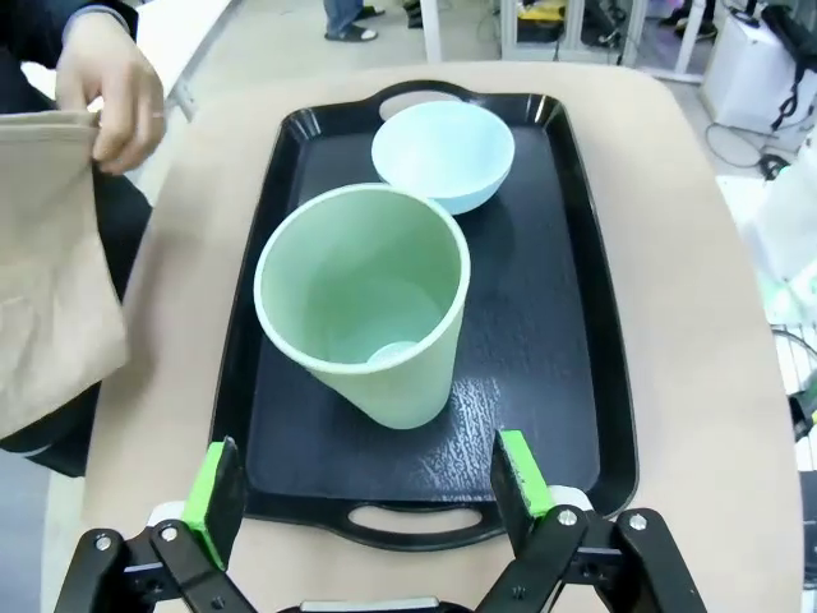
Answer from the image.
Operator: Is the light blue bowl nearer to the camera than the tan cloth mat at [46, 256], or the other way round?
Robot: That's the tan cloth mat.
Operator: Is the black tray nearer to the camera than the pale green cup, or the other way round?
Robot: That's the pale green cup.
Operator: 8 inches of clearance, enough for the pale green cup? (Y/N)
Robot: Y
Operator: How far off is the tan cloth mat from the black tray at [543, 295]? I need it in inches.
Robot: Just about 14.5 inches.
